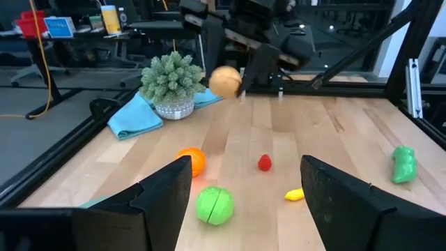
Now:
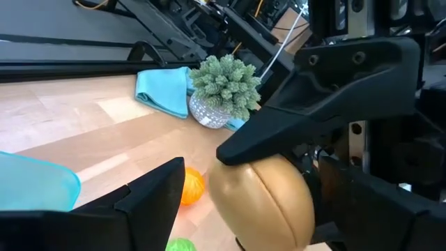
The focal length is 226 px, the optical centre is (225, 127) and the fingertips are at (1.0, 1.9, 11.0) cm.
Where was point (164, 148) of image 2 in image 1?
[163, 151]
